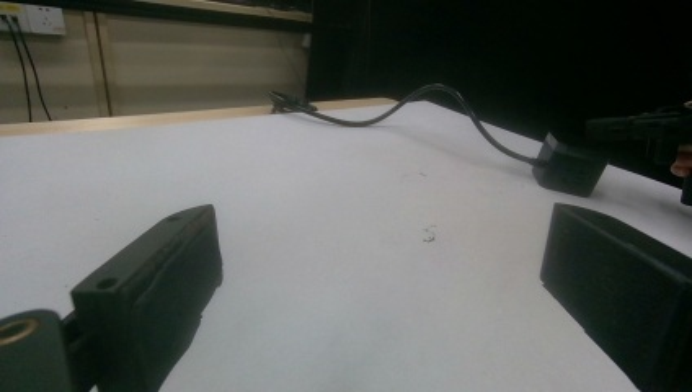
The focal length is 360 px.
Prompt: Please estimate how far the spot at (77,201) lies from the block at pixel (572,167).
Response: ~474 mm

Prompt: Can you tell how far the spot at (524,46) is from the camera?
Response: ~732 mm

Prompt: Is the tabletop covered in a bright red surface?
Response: No, it's white or pale grey.

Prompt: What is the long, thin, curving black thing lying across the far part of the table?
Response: It is a black cable.

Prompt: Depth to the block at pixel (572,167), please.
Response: ~403 mm

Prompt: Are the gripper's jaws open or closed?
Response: Open.

